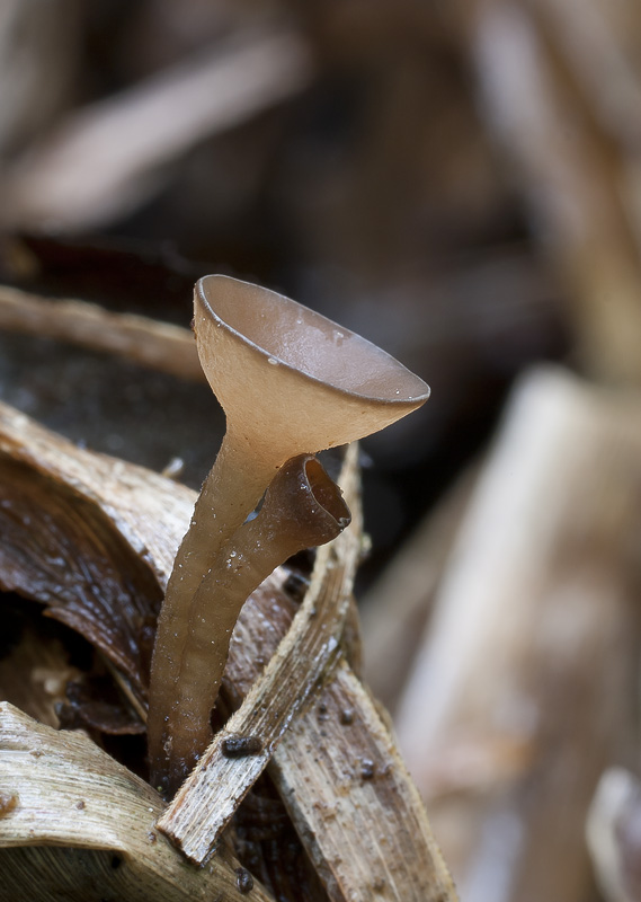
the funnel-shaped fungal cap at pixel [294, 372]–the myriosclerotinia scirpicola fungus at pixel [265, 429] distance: 0.3 cm.
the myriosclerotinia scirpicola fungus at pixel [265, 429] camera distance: 4.2 cm.
